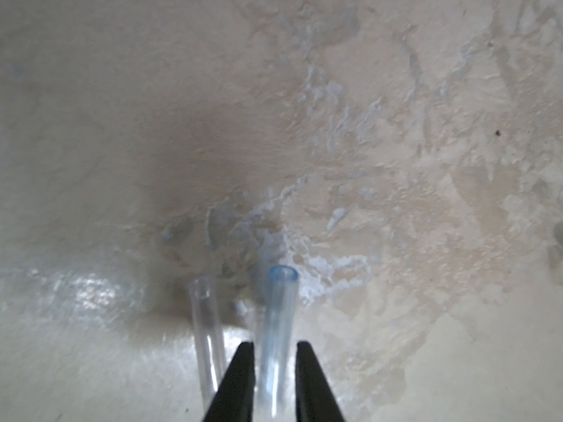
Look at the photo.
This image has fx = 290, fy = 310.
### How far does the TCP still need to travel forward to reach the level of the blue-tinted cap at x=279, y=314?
The blue-tinted cap at x=279, y=314: 0.5 inches.

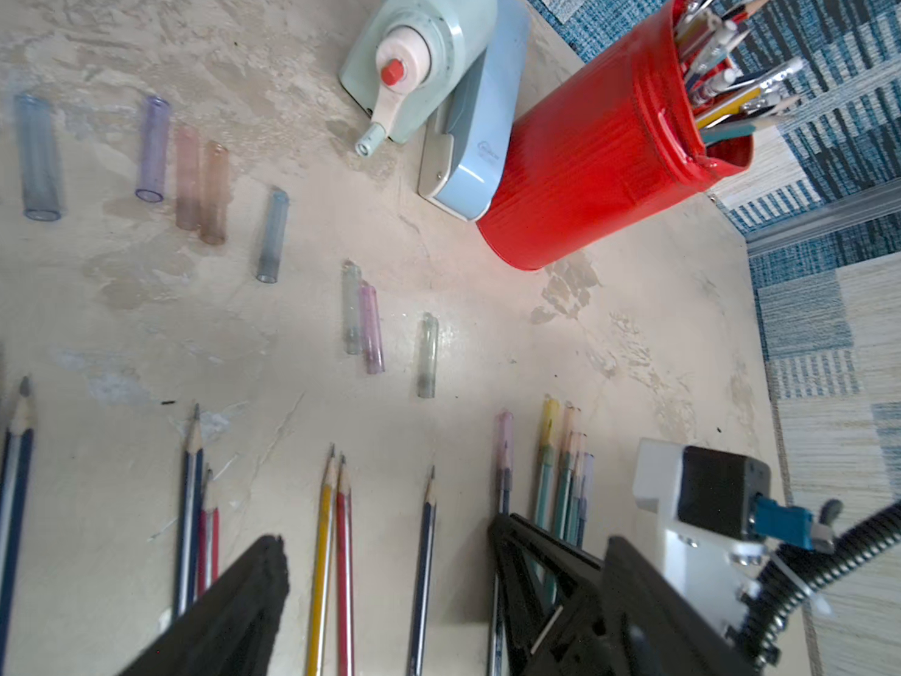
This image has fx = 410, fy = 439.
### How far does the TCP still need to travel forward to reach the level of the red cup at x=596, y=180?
The red cup at x=596, y=180: 7.7 inches.

